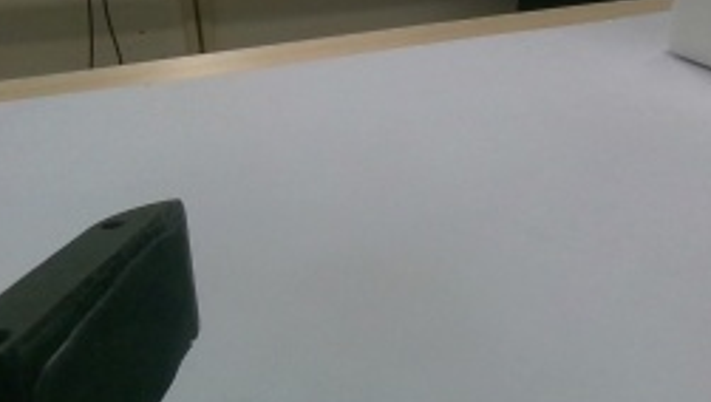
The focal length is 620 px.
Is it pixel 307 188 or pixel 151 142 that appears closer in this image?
pixel 307 188

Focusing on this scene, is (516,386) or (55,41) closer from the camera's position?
(516,386)

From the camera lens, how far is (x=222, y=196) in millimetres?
286

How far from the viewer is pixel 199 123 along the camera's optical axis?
0.345 meters

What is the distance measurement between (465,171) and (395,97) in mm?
92

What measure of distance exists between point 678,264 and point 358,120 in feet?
0.608

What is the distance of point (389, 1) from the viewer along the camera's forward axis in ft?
5.478

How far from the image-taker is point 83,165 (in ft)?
1.010

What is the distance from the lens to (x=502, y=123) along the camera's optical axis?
352 mm

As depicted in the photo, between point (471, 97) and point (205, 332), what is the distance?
23.4cm

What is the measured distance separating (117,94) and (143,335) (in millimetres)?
321

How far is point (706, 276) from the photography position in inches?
9.33

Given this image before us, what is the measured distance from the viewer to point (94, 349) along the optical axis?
0.231ft

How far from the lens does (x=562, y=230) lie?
264 millimetres

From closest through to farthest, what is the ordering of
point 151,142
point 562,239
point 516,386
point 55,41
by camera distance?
point 516,386 → point 562,239 → point 151,142 → point 55,41

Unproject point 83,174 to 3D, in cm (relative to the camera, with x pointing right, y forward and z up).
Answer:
(-12.7, 30.1, 1.3)

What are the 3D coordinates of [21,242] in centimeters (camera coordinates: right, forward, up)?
(-13.2, 25.8, -1.6)

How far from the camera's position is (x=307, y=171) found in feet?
1.004

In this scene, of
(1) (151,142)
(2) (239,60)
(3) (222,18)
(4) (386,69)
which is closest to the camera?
(1) (151,142)

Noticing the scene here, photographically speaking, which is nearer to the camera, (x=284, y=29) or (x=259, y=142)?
(x=259, y=142)

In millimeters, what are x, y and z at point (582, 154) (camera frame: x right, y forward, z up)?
(124, 323, 25)

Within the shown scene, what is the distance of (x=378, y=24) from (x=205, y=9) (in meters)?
0.472

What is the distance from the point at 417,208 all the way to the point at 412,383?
0.330 ft
